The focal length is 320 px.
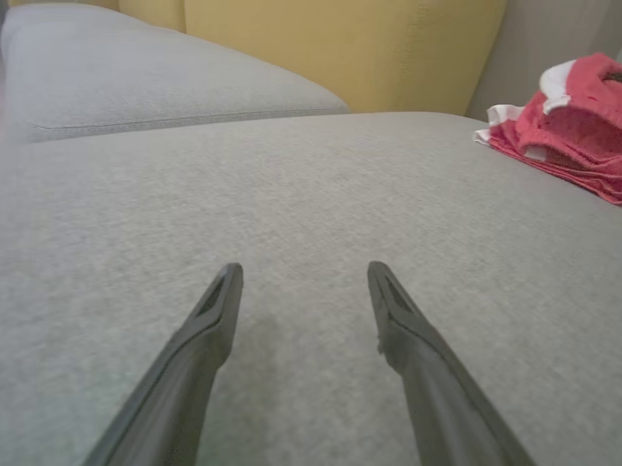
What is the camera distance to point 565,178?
0.941 feet

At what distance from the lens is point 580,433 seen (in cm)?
9.6

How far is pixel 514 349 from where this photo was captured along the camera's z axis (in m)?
0.12

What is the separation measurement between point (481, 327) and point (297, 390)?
0.252ft

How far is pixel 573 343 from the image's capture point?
0.12 m

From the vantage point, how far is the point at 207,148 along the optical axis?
224 millimetres

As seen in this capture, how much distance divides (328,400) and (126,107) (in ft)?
1.48

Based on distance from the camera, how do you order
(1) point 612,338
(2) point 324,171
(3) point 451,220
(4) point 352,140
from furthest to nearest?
1. (4) point 352,140
2. (2) point 324,171
3. (3) point 451,220
4. (1) point 612,338

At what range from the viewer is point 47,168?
17.7 centimetres

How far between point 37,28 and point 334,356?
4.083 feet

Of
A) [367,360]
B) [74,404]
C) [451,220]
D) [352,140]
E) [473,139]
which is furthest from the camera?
[473,139]

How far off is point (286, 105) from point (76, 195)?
43.5 centimetres

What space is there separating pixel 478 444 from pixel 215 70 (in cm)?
61.6

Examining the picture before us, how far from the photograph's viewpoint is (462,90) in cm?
73.6

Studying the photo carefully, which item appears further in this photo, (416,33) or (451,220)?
(416,33)

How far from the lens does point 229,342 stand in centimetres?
8.4

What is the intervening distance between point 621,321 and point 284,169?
0.19 metres

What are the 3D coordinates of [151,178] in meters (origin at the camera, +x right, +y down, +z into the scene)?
(-0.089, -0.030, 0.175)

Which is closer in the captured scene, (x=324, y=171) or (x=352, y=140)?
(x=324, y=171)

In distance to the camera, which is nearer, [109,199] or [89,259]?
[89,259]

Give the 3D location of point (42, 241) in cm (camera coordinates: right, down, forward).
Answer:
(-10.8, 0.3, 12.2)

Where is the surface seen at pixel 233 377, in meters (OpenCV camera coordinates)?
(-0.022, 0.042, 0.090)

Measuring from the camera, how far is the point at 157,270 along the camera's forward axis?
0.12 meters
